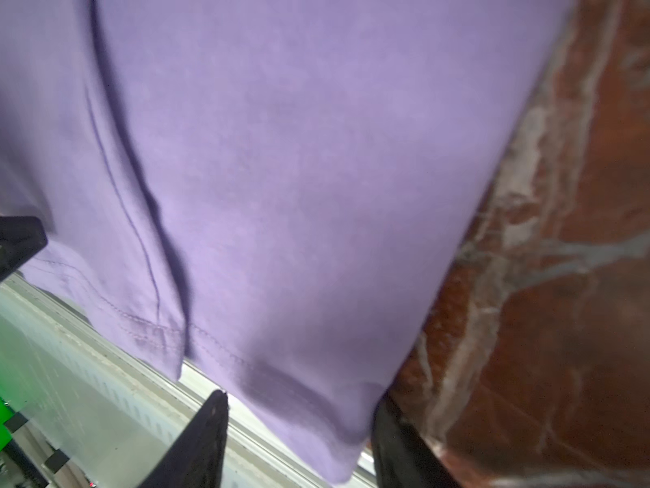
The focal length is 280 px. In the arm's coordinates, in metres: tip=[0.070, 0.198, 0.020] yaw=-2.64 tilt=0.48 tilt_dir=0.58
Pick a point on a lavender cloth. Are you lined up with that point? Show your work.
Lavender cloth: at (247, 156)
Spot straight below the gripper: (300, 386)
Offset right in the image ≈ -0.015 m
Offset up in the image ≈ 0.075 m
Image right, in the arm's axes = (cos(yaw), sin(yaw)) = (cos(-2.64), sin(-2.64)) = (-0.877, -0.481)
Image up, in the arm's axes = (-sin(yaw), cos(yaw)) = (0.481, -0.877)
Move = offset right · image right + offset up · image up = -0.015 · (-0.877, -0.481) + 0.075 · (0.481, -0.877) = (0.049, -0.059) m
Goal = tip + move = (0.070, 0.198) + (0.049, -0.059) = (0.119, 0.139) m
Length of the move = √(0.049² + (-0.059)²) = 0.077 m
Lined up (within 0.02 m)? 0.077 ≥ 0.02, so no
